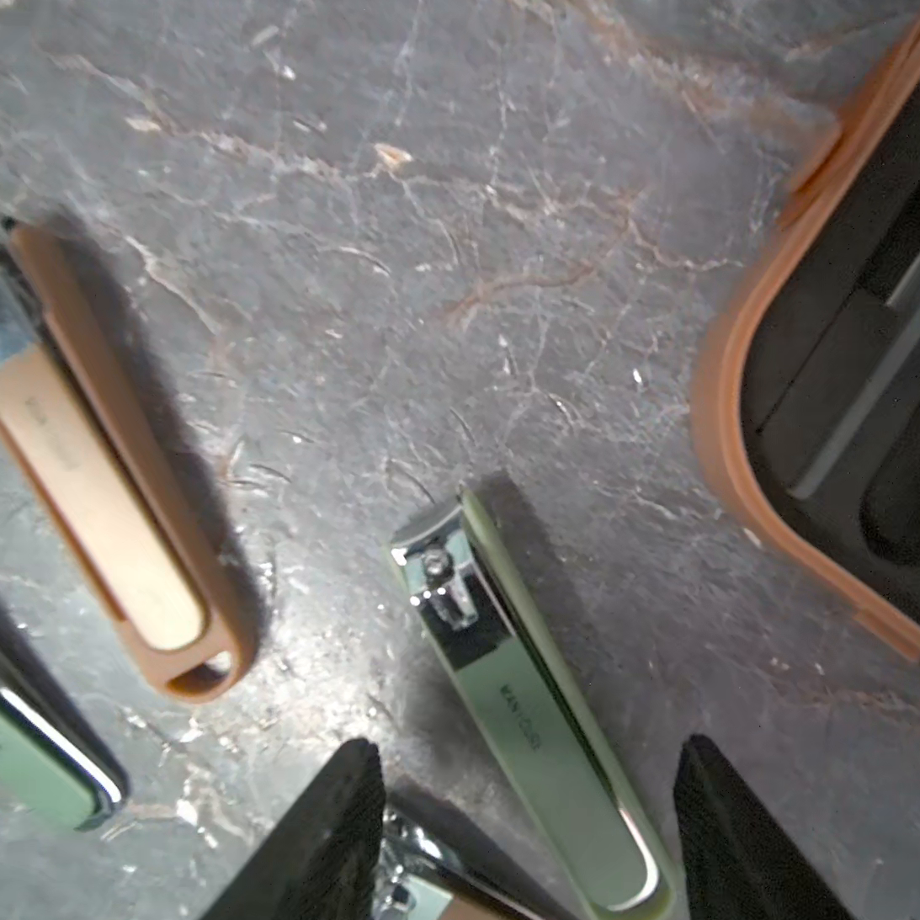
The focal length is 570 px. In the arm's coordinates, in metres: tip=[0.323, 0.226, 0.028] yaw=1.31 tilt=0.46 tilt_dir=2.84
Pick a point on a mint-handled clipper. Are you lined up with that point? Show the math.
Mint-handled clipper: pixel (460, 577)
Spot straight below the gripper: (530, 747)
Gap right in the image ~ -0.012 m
Gap up in the image ~ 0.031 m
Image right, in the arm's axes = (cos(yaw), sin(yaw)) = (cos(1.31), sin(1.31)) = (0.258, 0.966)
Image up, in the arm's axes = (-sin(yaw), cos(yaw)) = (-0.966, 0.258)
Move = gap right * image right + gap up * image up = -0.012 * (0.258, 0.966) + 0.031 * (-0.966, 0.258) = (-0.033, -0.004) m
Goal = tip + move = (0.323, 0.226) + (-0.033, -0.004) = (0.290, 0.222) m
Length of the move = sqrt((-0.033)**2 + (-0.004)**2) = 0.033 m
Lined up (within 0.02 m)? 0.033 >= 0.02, so no
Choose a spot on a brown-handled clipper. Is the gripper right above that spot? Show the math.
Brown-handled clipper: pixel (56, 396)
Spot straight below the gripper: (530, 747)
Gap right in the image ~ -0.081 m
Gap up in the image ~ 0.061 m
Image right, in the arm's axes = (cos(yaw), sin(yaw)) = (cos(1.31), sin(1.31)) = (0.258, 0.966)
Image up, in the arm's axes = (-sin(yaw), cos(yaw)) = (-0.966, 0.258)
Move = gap right * image right + gap up * image up = -0.081 * (0.258, 0.966) + 0.061 * (-0.966, 0.258) = (-0.080, -0.063) m
Goal = tip + move = (0.323, 0.226) + (-0.080, -0.063) = (0.243, 0.163) m
Length of the move = sqrt((-0.080)**2 + (-0.063)**2) = 0.102 m
Lined up (within 0.02 m)? 0.102 >= 0.02, so no
